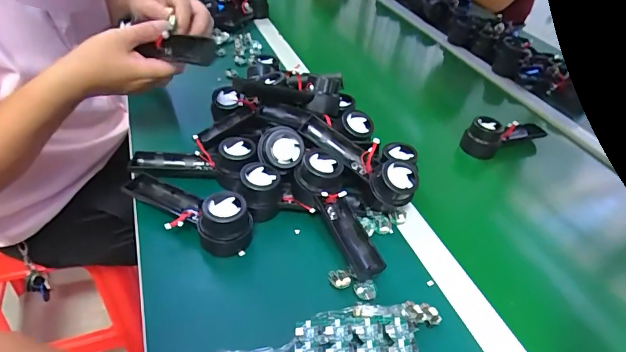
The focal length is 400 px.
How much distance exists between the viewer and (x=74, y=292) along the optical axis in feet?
3.628

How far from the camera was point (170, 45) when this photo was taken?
46.4 centimetres

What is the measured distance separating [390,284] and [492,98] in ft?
2.163

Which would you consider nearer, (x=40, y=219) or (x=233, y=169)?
(x=233, y=169)

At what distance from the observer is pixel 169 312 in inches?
16.75

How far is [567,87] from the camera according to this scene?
30.99 inches

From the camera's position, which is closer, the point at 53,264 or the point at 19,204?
the point at 19,204

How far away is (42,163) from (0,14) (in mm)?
209

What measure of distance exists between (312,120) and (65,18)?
13.91 inches

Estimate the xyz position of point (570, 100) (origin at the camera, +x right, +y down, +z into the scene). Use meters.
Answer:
(0.506, -0.148, 0.783)

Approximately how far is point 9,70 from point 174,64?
0.191m

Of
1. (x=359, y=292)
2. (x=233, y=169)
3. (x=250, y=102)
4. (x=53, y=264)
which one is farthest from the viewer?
(x=53, y=264)

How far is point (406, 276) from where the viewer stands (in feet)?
1.458

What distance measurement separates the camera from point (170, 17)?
0.479 m

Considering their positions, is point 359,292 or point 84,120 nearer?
point 359,292

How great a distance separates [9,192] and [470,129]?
705mm

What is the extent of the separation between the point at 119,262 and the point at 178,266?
14.12 inches

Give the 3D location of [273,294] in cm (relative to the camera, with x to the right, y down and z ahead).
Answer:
(-4.2, 12.7, 43.0)

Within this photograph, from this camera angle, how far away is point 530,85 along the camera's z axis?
0.860 metres

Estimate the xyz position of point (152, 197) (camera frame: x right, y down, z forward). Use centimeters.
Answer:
(-18.9, 2.6, 47.2)

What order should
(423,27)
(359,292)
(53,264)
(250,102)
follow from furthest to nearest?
(423,27), (53,264), (250,102), (359,292)

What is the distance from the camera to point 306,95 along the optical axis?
54.8cm

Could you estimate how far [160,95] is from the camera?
1.868 ft
